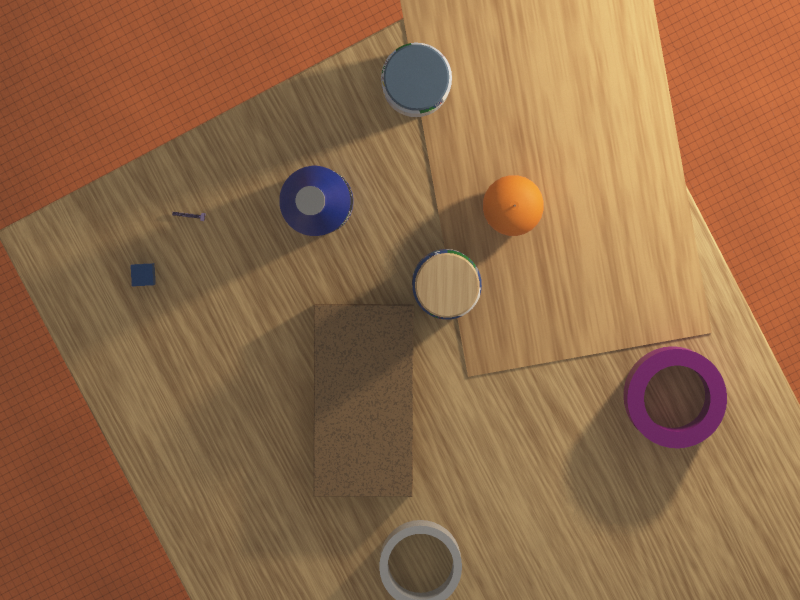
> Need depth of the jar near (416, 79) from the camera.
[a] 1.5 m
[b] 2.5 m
b
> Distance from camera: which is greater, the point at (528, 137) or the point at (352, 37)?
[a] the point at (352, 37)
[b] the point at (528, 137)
a
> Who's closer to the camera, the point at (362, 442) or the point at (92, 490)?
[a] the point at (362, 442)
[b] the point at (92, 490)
a
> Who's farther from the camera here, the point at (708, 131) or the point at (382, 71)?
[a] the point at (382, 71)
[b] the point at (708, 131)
b
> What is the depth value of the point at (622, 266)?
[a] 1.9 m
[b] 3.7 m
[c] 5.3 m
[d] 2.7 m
d
